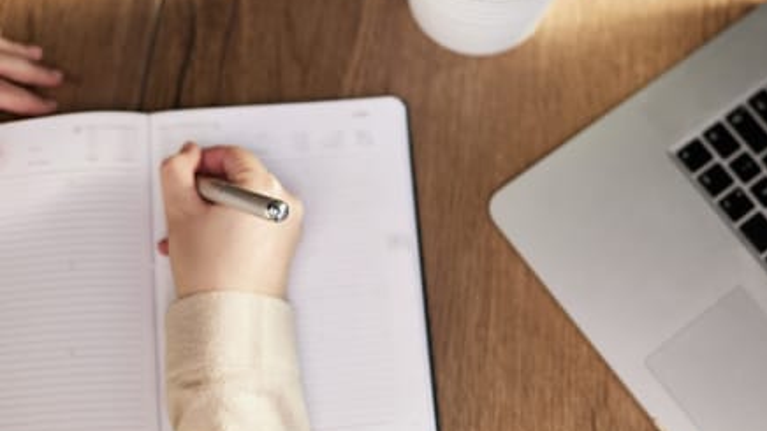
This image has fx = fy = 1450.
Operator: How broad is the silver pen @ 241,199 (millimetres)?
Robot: About 12 mm
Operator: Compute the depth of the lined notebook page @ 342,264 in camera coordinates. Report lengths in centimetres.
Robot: About 81.5 cm
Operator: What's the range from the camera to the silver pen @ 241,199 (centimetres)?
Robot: About 78.5 cm
